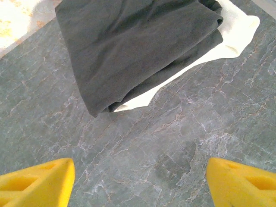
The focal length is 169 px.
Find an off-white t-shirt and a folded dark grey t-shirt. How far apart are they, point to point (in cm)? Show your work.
Off-white t-shirt: pixel (233, 34), depth ≈ 23.4 cm
Folded dark grey t-shirt: pixel (138, 47), depth ≈ 23.5 cm
Gap in the image plane ≈ 13.4 cm
Depth gap = 23.5 − 23.4 = 0.1 cm
Total distance = √(gap in the image plane² + depth gap²) = √(13.4² + 0.1²) = 13.4 cm
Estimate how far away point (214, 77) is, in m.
0.25
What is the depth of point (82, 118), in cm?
29.1
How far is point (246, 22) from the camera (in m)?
0.23
